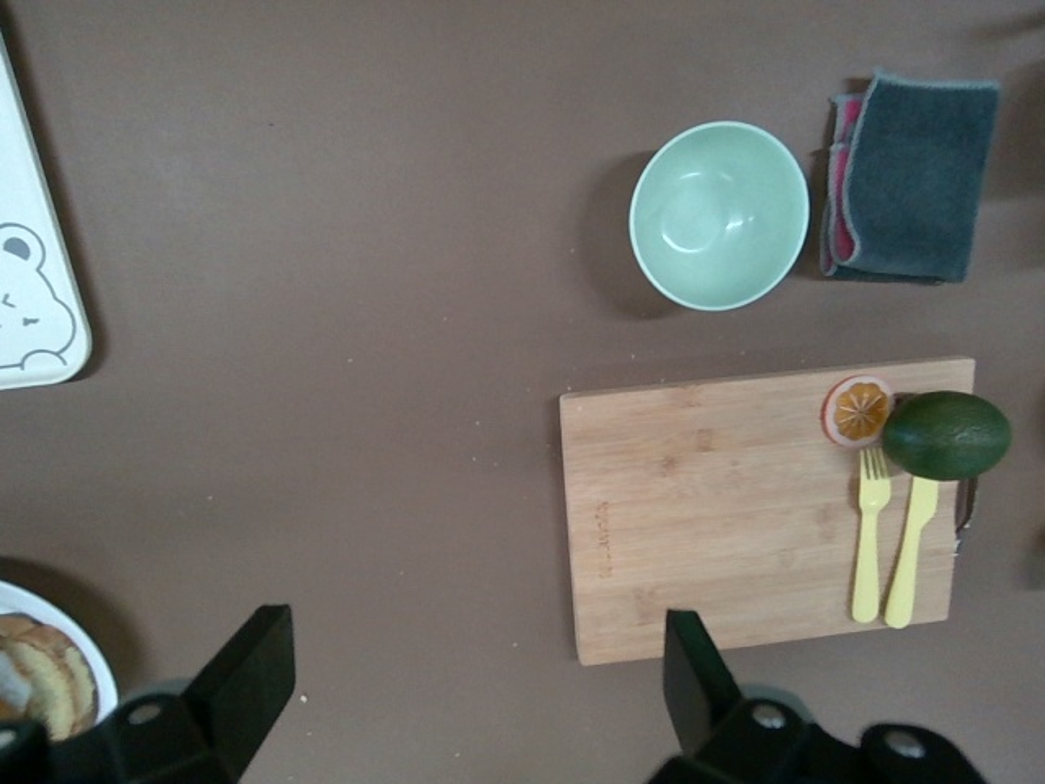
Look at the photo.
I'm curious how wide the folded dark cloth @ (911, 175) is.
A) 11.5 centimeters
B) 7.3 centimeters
A) 11.5 centimeters
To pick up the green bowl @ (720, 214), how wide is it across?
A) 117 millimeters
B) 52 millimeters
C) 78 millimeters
A) 117 millimeters
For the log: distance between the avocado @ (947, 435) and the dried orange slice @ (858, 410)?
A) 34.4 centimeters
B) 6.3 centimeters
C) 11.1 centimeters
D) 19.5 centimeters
B) 6.3 centimeters
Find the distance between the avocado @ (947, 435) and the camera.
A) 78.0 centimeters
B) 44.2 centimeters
B) 44.2 centimeters
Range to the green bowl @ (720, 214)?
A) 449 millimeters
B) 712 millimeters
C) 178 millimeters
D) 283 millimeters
A) 449 millimeters
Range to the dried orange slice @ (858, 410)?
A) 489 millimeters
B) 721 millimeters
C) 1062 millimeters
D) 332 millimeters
A) 489 millimeters
